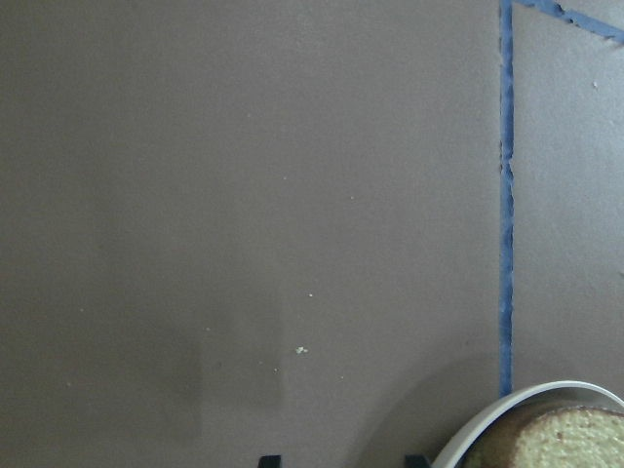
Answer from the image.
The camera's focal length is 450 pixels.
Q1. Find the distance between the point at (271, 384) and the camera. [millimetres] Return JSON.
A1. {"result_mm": 198}

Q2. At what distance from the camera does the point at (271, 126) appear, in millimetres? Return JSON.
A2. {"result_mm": 204}

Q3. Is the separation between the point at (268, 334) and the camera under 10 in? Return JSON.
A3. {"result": true}

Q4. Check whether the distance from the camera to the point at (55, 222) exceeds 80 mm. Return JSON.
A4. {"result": true}

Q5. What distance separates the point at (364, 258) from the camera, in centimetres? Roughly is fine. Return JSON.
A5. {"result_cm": 22}

